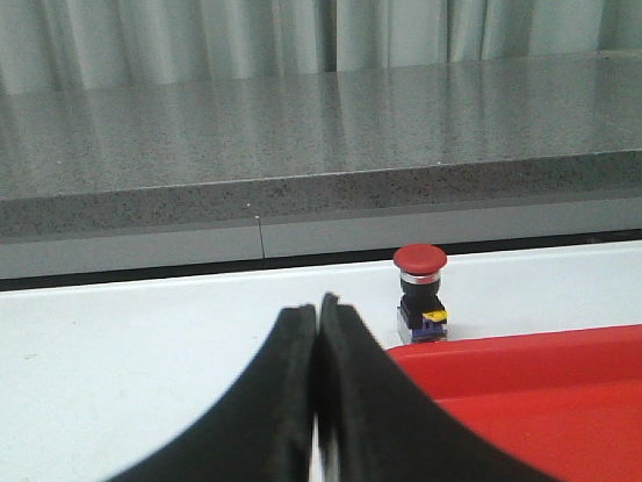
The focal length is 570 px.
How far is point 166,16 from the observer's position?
0.986 meters

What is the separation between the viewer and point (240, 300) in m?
0.530

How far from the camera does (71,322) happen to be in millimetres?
519

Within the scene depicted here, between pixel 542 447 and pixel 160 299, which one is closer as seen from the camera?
pixel 542 447

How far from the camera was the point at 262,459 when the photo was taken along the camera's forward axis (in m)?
0.067

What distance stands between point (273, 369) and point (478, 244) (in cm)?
52.1

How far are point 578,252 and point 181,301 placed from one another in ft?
1.255

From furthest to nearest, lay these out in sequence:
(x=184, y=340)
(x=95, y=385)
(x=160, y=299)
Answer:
(x=160, y=299) → (x=184, y=340) → (x=95, y=385)

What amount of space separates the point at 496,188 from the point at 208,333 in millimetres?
299

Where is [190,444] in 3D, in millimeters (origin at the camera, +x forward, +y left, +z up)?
(71, 16, -24)

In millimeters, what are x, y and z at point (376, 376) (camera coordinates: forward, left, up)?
(89, -9, -21)

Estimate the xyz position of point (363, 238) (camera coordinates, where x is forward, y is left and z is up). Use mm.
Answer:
(577, -43, 2)

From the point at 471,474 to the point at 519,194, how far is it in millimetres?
521

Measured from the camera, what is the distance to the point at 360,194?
1.794 ft

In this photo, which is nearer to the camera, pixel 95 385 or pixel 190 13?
pixel 95 385

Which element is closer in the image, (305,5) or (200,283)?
(200,283)

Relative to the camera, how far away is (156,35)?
39.12 inches

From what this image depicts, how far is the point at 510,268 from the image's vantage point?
1.781 feet

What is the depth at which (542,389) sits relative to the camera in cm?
38.8

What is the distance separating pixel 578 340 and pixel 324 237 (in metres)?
0.261

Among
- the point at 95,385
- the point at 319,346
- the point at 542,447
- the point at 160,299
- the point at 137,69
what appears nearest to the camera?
the point at 319,346

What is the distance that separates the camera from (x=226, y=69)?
3.411ft

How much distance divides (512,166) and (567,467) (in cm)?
28.7
